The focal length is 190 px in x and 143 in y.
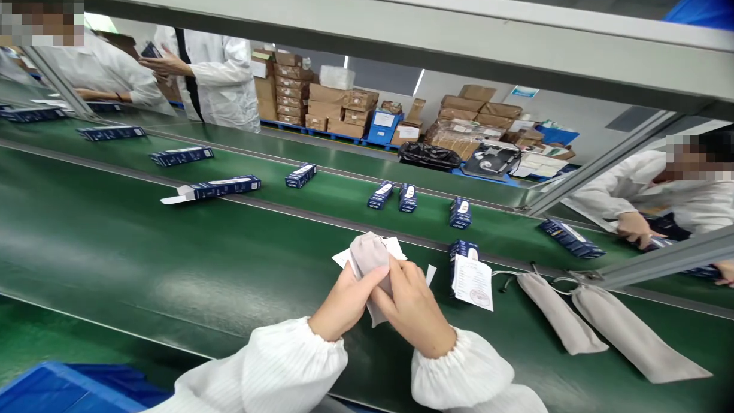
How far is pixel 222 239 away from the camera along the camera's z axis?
0.39 meters

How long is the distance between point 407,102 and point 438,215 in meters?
3.87

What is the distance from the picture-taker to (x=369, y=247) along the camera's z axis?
272 millimetres

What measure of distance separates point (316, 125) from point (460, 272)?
3.64 m

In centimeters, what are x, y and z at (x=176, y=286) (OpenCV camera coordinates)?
(-32.6, 18.2, 30.6)

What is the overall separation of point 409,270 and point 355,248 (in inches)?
3.41

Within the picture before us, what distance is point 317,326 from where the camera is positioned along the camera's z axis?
21.7 centimetres

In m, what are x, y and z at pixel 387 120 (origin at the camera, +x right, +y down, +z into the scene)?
(0.327, -1.836, 3.074)

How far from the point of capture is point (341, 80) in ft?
9.06

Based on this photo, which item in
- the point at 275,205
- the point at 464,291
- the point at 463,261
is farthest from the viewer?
the point at 275,205

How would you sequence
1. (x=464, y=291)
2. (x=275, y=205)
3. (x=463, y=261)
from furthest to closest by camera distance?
(x=275, y=205) → (x=463, y=261) → (x=464, y=291)

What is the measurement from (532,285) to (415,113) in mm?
4010

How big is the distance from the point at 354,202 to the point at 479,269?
0.41 m

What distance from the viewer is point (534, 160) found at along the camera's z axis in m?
3.50

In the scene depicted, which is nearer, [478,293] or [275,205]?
[478,293]

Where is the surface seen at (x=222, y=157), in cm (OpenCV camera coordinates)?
(-60.1, -27.2, 76.3)

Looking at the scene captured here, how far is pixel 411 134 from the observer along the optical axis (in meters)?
3.21

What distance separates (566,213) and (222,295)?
1384 millimetres

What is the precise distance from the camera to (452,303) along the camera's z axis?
1.354 feet

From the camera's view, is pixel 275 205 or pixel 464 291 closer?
pixel 464 291

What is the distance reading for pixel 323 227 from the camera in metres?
0.49

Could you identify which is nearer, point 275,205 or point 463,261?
point 463,261

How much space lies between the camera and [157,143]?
2.623ft
